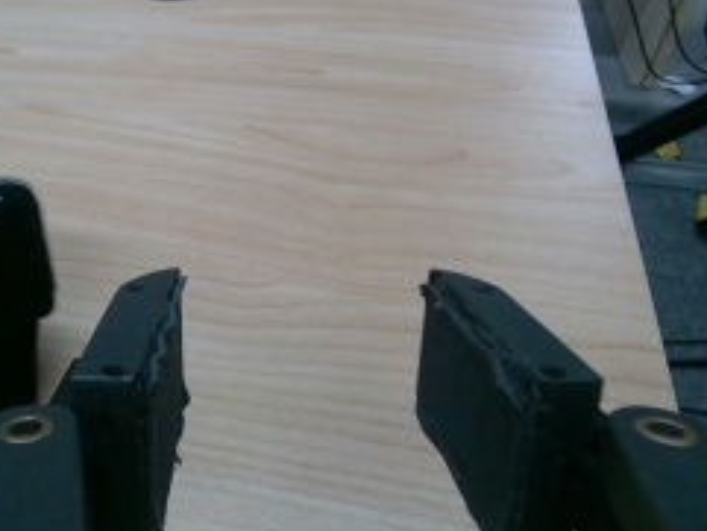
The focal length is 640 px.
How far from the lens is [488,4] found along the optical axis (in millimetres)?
402

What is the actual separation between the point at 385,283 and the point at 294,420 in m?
0.07

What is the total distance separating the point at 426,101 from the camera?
32.1cm

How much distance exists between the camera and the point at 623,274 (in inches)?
9.67

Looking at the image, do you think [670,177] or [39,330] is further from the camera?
[670,177]

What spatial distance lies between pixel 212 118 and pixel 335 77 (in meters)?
0.07

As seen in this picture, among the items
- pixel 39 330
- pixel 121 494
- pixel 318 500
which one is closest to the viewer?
pixel 121 494

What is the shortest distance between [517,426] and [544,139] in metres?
0.25

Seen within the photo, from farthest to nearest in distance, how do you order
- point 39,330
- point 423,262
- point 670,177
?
point 670,177 > point 423,262 > point 39,330

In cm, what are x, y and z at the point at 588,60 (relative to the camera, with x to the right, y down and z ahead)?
(12.0, -10.7, 35.8)

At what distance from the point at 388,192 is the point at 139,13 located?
8.59 inches

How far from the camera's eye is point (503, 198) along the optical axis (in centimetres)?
27.1

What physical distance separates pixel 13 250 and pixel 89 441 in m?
0.11

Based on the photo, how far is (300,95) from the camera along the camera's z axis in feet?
1.04

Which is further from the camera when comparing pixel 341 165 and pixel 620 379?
pixel 341 165

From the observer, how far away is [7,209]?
5.96 inches

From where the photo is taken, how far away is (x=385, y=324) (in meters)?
0.22

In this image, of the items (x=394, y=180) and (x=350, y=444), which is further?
(x=394, y=180)

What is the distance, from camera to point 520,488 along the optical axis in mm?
76

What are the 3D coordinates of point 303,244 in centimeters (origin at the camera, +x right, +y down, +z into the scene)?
(-2.0, -0.8, 24.4)

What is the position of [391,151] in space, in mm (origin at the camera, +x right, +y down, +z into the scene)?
(16, -50, 289)

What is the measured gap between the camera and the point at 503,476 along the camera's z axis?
0.259ft

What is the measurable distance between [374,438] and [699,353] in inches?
42.10
